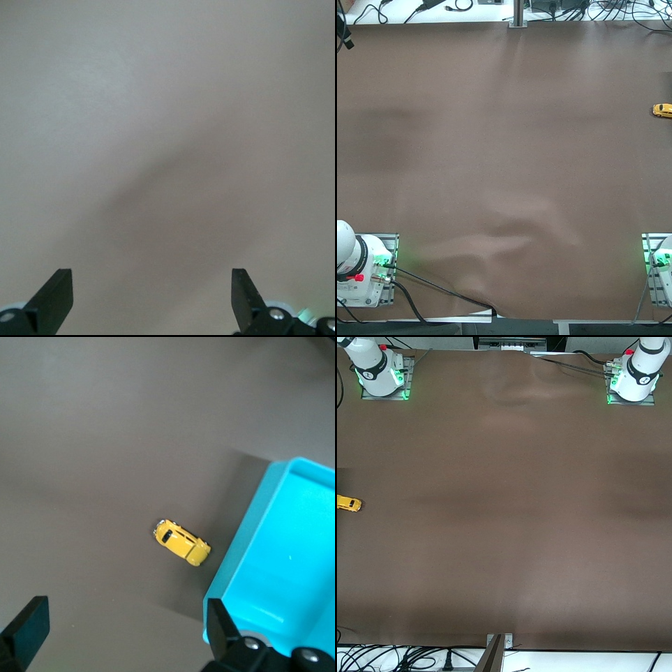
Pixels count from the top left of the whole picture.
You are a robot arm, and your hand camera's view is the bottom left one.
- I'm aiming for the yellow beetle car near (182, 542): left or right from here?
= right
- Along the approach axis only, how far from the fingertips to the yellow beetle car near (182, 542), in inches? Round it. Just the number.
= 12
